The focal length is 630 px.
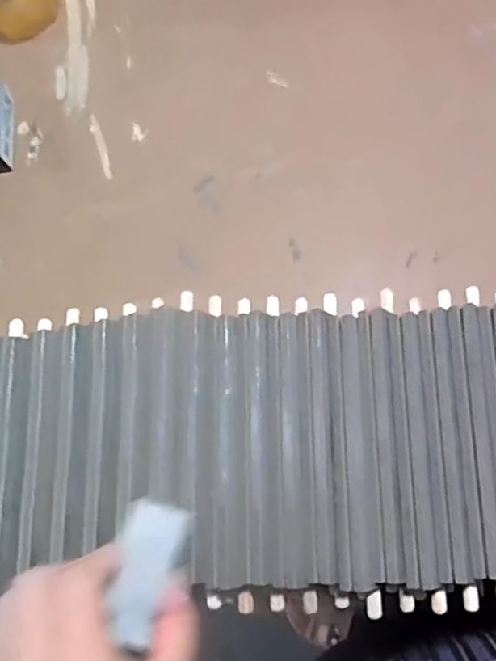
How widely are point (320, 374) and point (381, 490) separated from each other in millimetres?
74

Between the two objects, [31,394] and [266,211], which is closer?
[31,394]

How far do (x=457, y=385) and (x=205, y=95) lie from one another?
1.064ft

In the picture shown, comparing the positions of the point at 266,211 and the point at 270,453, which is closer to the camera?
the point at 270,453

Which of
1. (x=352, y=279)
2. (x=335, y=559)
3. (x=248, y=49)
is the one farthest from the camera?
(x=248, y=49)

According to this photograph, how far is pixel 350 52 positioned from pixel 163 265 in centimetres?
24.3

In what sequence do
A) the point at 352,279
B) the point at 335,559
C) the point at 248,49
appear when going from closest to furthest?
the point at 335,559
the point at 352,279
the point at 248,49

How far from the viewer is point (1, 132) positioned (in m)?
0.521

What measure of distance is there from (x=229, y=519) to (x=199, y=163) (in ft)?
0.948

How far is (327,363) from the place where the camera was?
36.9 cm

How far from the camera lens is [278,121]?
51.6cm

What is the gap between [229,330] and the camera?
0.379 metres

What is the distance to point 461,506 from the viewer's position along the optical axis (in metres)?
0.342

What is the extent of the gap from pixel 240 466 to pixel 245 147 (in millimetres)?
270

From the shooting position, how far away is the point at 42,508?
0.363 metres

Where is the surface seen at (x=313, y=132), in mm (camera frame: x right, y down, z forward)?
(54, -160, 511)

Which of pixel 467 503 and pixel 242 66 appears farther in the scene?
pixel 242 66

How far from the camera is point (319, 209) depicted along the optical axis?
1.625 feet

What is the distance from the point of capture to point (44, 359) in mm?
383

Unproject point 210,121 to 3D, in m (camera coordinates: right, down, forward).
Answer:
(-0.030, -0.171, 0.522)

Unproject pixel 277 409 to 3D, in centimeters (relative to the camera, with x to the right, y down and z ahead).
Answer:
(1.8, 4.6, 36.6)

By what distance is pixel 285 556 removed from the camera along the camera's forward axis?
34.3 cm

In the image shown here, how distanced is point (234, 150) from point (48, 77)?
0.599 ft
